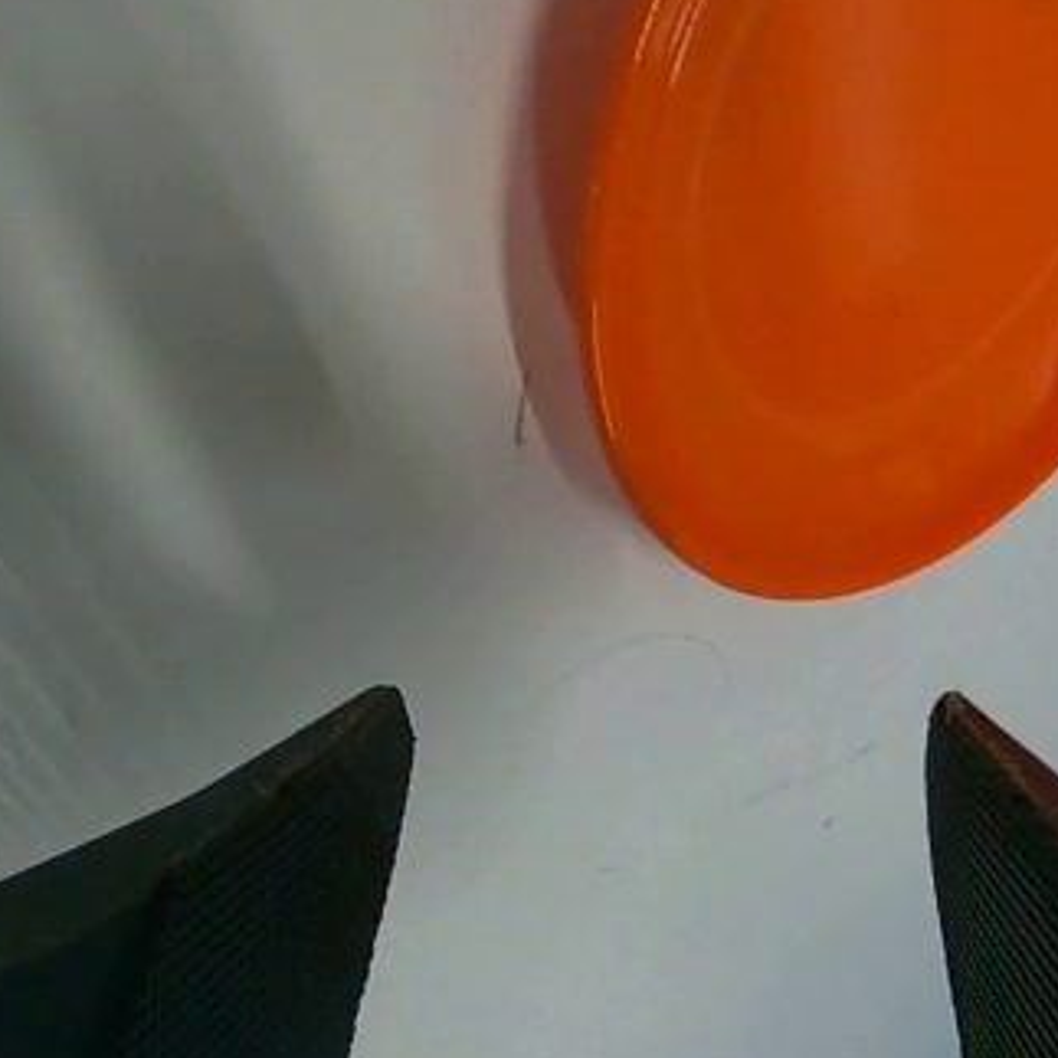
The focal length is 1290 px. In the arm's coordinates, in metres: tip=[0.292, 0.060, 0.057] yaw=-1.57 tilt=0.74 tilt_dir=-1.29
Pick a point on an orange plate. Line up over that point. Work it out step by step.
Orange plate: at (941, 162)
Spot straight below the gripper: (444, 522)
Error right in the image ≈ 0.085 m
Error up in the image ≈ 0.031 m
Image right, in the arm's axes = (cos(yaw), sin(yaw)) = (cos(-1.57), sin(-1.57)) = (0.001, -1.000)
Image up, in the arm's axes = (-sin(yaw), cos(yaw)) = (1.000, 0.001)
Move = error right * image right + error up * image up = 0.085 * (0.001, -1.000) + 0.031 * (1.000, 0.001) = (0.031, -0.085) m
Goal = tip + move = (0.292, 0.060) + (0.031, -0.085) = (0.323, -0.025) m
Length of the move = sqrt(0.031^2 + (-0.085)^2) = 0.090 m
Lined up to begin with (within 0.02 m)? 0.090 >= 0.02, so no
